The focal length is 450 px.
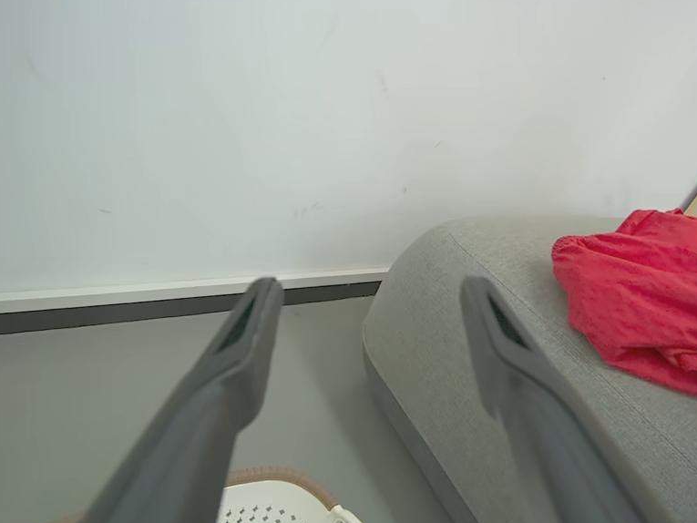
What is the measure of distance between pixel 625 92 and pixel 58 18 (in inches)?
41.47

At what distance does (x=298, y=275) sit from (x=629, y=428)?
57.2cm

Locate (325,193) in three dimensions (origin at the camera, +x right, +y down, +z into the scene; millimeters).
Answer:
(-37, -113, 741)

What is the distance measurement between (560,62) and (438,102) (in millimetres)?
275

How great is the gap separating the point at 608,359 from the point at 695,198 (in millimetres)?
1540

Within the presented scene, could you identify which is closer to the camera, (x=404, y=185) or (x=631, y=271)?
(x=631, y=271)

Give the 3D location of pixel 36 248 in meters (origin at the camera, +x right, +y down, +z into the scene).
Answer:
(-0.400, -0.017, 0.573)

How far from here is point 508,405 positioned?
8.0cm

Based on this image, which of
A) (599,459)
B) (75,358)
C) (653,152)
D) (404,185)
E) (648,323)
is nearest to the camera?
(599,459)

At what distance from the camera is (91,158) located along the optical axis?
0.539 m

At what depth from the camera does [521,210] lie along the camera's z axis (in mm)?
1044

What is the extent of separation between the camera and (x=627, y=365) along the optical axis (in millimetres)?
405

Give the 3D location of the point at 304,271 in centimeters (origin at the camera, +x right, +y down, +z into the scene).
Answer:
(-8.0, 1.9, 83.0)

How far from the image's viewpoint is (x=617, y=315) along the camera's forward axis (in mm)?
408

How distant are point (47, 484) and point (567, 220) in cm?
74.2

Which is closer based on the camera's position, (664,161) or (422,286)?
(422,286)

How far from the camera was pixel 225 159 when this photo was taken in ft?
2.040

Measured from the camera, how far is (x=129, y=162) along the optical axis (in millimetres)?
563

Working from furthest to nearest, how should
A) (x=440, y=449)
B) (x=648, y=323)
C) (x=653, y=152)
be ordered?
(x=653, y=152) → (x=440, y=449) → (x=648, y=323)

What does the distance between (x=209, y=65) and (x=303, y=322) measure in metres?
0.469

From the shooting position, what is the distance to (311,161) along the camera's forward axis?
27.18 inches

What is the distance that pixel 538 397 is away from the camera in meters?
0.073
